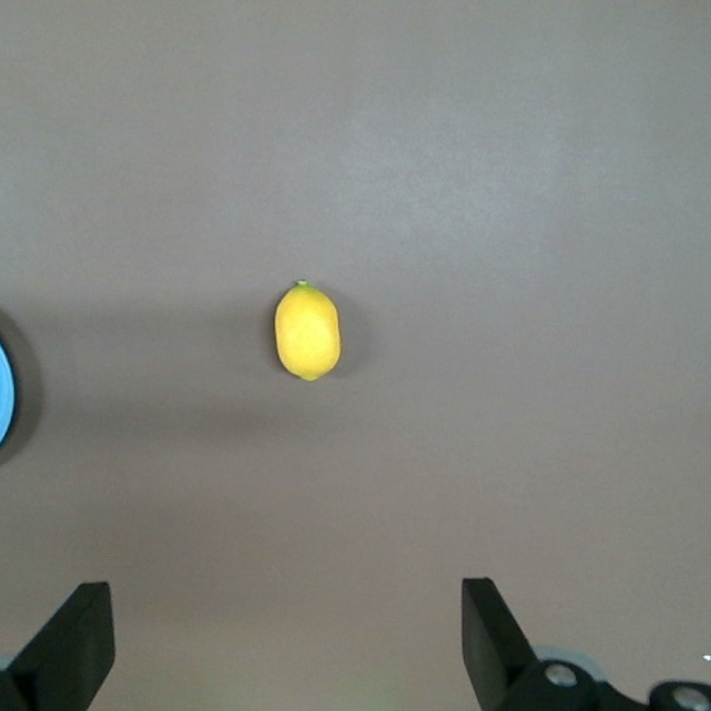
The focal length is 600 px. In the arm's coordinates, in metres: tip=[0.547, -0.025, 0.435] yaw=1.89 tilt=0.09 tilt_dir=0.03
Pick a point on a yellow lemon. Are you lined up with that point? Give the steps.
Yellow lemon: pixel (309, 337)
Spot straight below the gripper: (322, 352)
Offset right in the picture ≈ -0.011 m
Offset up in the picture ≈ 0.014 m
Picture right, in the arm's axes = (cos(yaw), sin(yaw)) = (cos(1.89), sin(1.89)) = (-0.314, 0.949)
Picture up, in the arm's axes = (-sin(yaw), cos(yaw)) = (-0.949, -0.314)
Move = offset right × picture right + offset up × picture up = -0.011 × (-0.314, 0.949) + 0.014 × (-0.949, -0.314) = (-0.010, -0.015) m
Target = tip + move = (0.547, -0.025) + (-0.010, -0.015) = (0.537, -0.040) m
Length of the move = √((-0.010)² + (-0.015)²) = 0.018 m
Lined up (within 0.02 m)? 0.018 < 0.02, so yes
